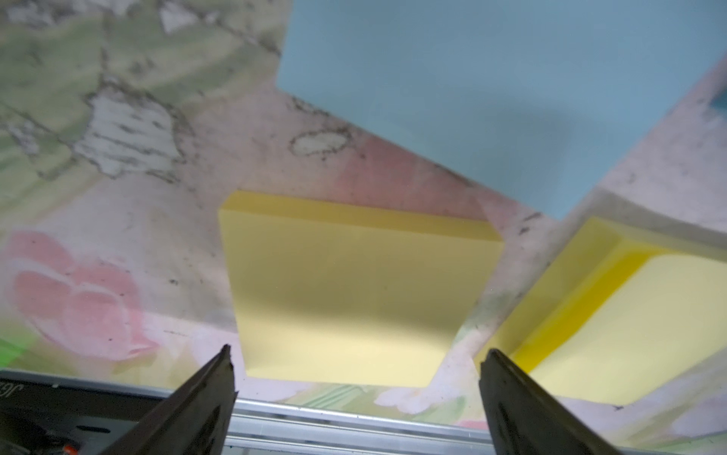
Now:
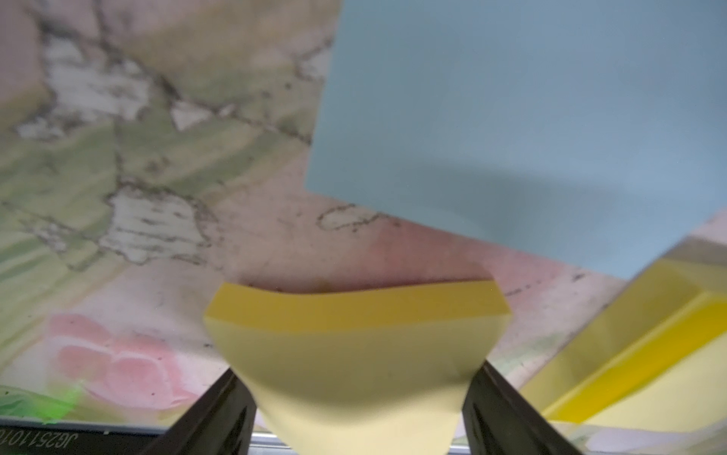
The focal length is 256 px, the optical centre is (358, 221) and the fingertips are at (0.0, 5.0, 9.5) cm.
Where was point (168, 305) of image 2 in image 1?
[137, 229]
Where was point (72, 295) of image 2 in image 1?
[38, 209]
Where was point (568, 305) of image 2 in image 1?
[516, 261]
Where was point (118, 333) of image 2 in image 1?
[81, 259]
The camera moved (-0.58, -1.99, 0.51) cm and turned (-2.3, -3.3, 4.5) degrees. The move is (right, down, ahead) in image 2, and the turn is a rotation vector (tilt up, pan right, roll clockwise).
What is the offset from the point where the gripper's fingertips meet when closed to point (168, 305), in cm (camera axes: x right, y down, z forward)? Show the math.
In image 1: (137, 229)
Lens distortion: small
Corrected for the turn = (137, 229) rotated by (2.3, 3.3, -4.5) degrees = (163, 235)
Parallax in y = 235 - 305 = -70 px
Pixels from centre = 235 - 221 = 14 px
Depth = (focal length * move down - pixels from centre * move ahead) / parallax = (256 * (-1.99) - 14 * 0.51) / (-70) = (-509.44 - 7.14) / (-70) = -516.58 / (-70) = 7.4 cm
Right of the camera = (x - centre x) * depth / focal length = (168 - 358) * 7.4 / 256 = -5.5 cm
Down from the camera = (y - centre y) * depth / focal length = (305 - 221) * 7.4 / 256 = 2.4 cm
From the fingertips = (right, down, depth) - fingertips = (-5.5, 2.4, 7.4) - (0.0, 5.0, 9.5) = (-5.5, -2.6, -2.1) cm
Would closing now pinch that exact spot? no
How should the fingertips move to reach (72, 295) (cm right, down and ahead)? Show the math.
In image 1: (38, 209)
Lens distortion: small
Corrected for the turn = (38, 209) rotated by (2.3, 3.3, -4.5) degrees = (73, 223)
Parallax in y = 223 - 295 = -72 px
Pixels from centre = 223 - 221 = 2 px
Depth = (focal length * move down - pixels from centre * move ahead) / parallax = (256 * (-1.99) - 2 * 0.51) / (-72) = (-509.44 - 1.02) / (-72) = -510.46 / (-72) = 7.1 cm
Right of the camera = (x - centre x) * depth / focal length = (72 - 358) * 7.1 / 256 = -7.9 cm
Down from the camera = (y - centre y) * depth / focal length = (295 - 221) * 7.1 / 256 = 2.1 cm
From the fingertips = (right, down, depth) - fingertips = (-7.9, 2.1, 7.1) - (0.0, 5.0, 9.5) = (-7.9, -2.9, -2.4) cm
Would closing now pinch that exact spot? no
